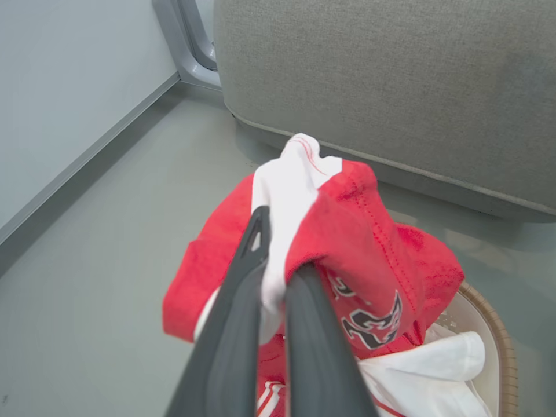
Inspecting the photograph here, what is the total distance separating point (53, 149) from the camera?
40.8 centimetres

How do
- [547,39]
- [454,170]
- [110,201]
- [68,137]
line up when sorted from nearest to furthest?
[547,39] → [454,170] → [68,137] → [110,201]

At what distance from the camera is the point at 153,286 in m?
0.392

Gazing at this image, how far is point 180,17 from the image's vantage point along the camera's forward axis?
1.712 feet

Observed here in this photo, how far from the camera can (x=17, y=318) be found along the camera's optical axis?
36.9 cm

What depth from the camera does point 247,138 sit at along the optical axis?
0.551 meters

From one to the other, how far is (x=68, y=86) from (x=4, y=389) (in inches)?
16.41

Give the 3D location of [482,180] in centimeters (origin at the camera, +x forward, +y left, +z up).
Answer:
(32.4, -23.0, 3.1)

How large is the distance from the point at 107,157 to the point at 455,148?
56.9cm

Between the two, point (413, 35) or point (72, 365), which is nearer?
point (413, 35)

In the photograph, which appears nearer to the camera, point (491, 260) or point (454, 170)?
point (454, 170)

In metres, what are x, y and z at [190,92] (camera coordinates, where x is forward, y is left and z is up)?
(0.635, 0.201, 0.267)

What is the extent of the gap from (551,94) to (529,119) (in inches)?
0.99

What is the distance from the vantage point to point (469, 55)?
0.248m

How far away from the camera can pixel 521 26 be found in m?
0.224

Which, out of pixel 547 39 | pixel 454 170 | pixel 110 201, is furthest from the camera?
pixel 110 201

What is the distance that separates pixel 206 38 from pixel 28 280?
0.555 meters

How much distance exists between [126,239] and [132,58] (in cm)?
31.6

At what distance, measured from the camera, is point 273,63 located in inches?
13.06

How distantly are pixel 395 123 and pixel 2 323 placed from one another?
0.579 m

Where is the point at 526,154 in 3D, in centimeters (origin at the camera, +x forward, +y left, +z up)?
(28.2, -24.7, 5.3)

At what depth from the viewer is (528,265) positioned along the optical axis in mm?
368

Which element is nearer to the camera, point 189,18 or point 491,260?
point 491,260
